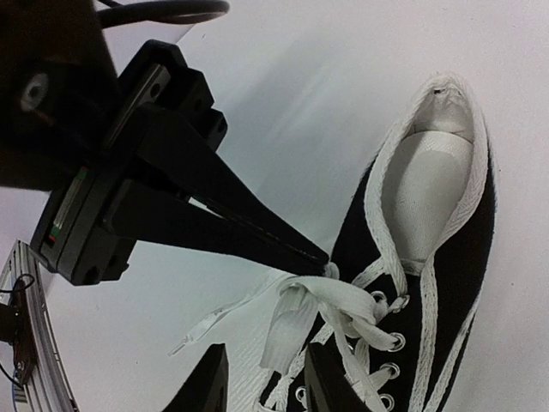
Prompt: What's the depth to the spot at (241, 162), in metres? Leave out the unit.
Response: 0.266

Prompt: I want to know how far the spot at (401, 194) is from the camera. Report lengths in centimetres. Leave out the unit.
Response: 14.7

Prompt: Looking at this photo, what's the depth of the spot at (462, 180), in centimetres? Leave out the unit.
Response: 13.3

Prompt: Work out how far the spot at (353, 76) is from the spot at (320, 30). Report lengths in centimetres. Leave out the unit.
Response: 11.0

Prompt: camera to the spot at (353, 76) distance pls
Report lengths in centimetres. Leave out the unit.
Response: 24.9

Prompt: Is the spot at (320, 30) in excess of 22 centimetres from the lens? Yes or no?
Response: yes

